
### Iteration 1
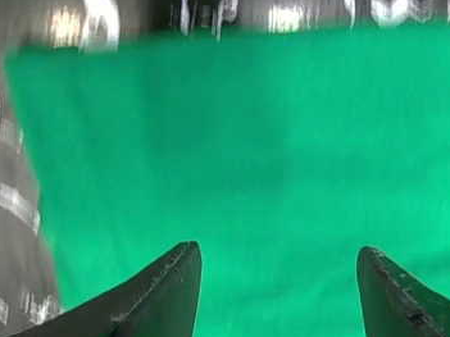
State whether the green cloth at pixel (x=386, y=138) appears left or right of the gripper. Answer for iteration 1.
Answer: right

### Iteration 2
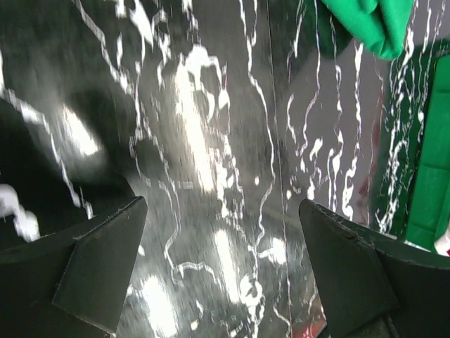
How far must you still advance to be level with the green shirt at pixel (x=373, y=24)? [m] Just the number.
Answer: 0.157
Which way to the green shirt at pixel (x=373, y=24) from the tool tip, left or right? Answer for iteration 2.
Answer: right
